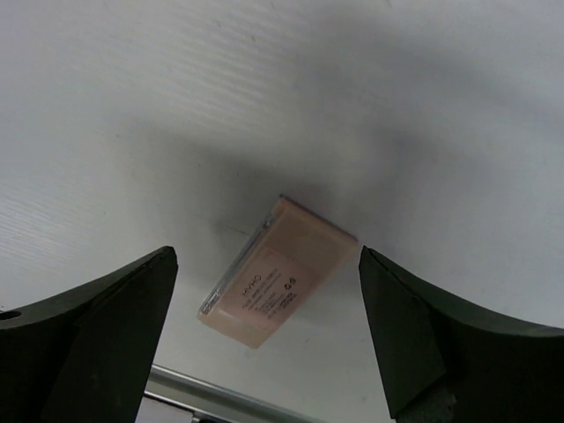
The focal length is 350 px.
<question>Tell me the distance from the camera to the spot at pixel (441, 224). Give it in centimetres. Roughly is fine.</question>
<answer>16 cm</answer>
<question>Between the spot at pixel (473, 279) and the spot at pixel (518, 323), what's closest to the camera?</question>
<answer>the spot at pixel (518, 323)</answer>
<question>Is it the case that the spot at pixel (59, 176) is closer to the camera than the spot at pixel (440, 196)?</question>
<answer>no</answer>
